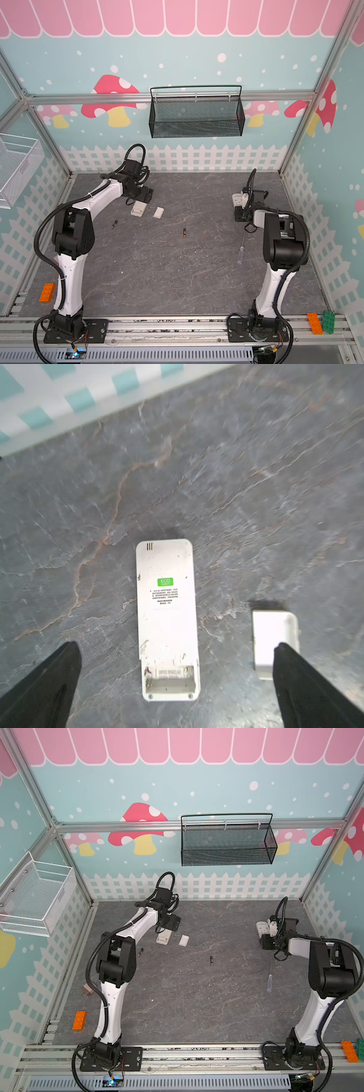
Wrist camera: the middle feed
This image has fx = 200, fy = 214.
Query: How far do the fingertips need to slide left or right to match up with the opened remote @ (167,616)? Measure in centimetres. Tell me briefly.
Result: I'd say 0.4cm to the left.
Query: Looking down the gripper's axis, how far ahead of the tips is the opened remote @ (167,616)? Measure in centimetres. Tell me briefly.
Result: Approx. 7.8cm.
